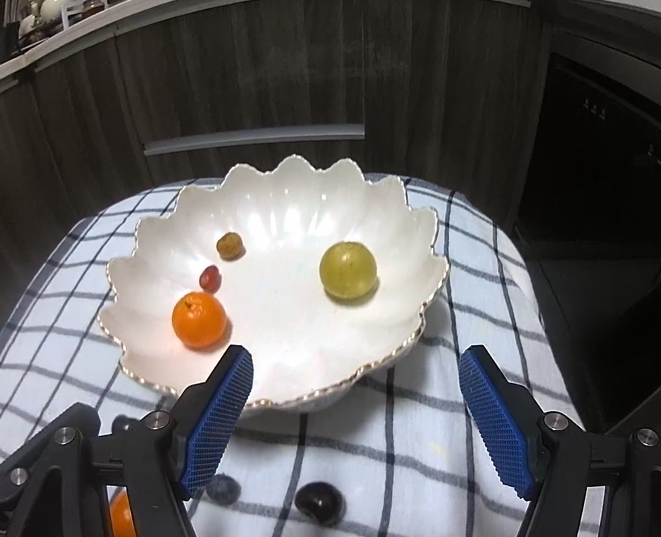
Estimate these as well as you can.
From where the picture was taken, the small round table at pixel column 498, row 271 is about 30 centimeters away.
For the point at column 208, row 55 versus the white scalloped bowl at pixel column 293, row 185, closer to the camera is the white scalloped bowl at pixel column 293, row 185.
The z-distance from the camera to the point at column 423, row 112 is 71 centimeters.
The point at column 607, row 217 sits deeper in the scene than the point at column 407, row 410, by 21 centimeters.
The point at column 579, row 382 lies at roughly 52 centimeters from the camera.
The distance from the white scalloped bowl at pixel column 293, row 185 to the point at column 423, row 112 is 49 centimeters.
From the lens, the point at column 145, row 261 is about 30 centimeters away.
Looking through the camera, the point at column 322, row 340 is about 27 centimeters away.
